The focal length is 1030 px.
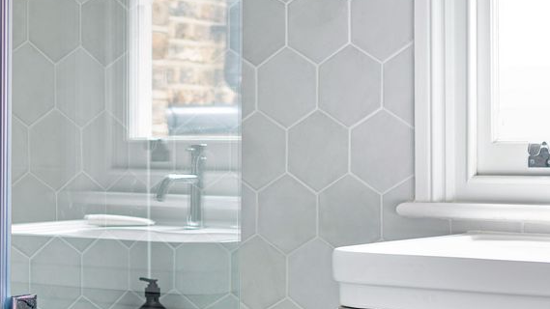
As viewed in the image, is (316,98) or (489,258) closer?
(489,258)

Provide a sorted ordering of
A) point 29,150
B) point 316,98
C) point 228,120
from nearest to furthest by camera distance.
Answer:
point 29,150, point 228,120, point 316,98

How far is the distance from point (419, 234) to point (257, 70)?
1.78ft

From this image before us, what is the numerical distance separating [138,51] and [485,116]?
0.81 m

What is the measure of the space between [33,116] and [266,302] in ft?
3.23

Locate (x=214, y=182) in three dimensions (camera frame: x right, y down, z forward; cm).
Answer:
(-10, 5, 175)

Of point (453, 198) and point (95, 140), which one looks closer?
point (95, 140)

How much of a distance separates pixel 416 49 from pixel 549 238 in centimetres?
48

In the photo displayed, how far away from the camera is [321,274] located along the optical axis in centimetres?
223

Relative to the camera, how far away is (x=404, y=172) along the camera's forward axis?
214cm

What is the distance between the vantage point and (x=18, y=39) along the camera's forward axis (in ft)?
4.75

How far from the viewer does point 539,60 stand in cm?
207

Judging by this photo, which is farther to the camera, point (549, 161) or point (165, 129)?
point (549, 161)

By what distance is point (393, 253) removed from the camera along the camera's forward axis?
155 cm

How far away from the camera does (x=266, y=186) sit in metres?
2.31

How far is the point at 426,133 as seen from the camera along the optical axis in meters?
2.11

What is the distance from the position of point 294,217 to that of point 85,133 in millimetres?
816

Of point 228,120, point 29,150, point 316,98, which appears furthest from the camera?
point 316,98

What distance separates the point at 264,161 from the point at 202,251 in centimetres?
62

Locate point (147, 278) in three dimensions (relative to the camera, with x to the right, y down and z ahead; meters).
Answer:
(-0.20, 0.20, 1.64)

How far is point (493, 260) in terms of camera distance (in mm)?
1450

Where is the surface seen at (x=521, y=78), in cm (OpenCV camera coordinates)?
(50, -15, 208)

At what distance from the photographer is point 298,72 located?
227 cm
